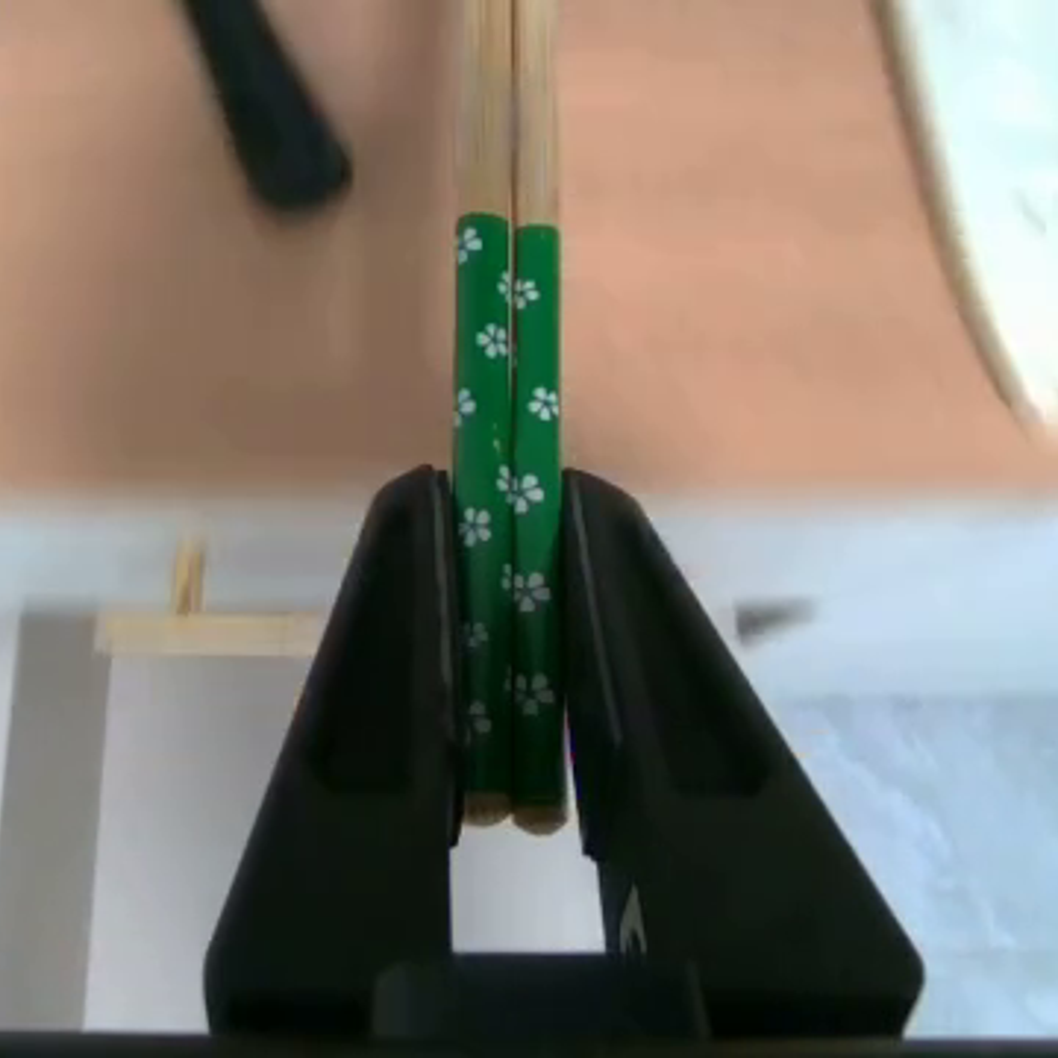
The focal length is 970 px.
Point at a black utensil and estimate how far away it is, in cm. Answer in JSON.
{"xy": [257, 107], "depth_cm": 19.6}
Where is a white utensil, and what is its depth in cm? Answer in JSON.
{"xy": [1024, 204], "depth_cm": 19.8}
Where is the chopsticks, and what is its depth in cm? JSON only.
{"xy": [512, 351], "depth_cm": 15.0}
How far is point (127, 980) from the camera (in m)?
0.53
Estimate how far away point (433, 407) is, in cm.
19.6
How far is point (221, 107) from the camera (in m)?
0.20
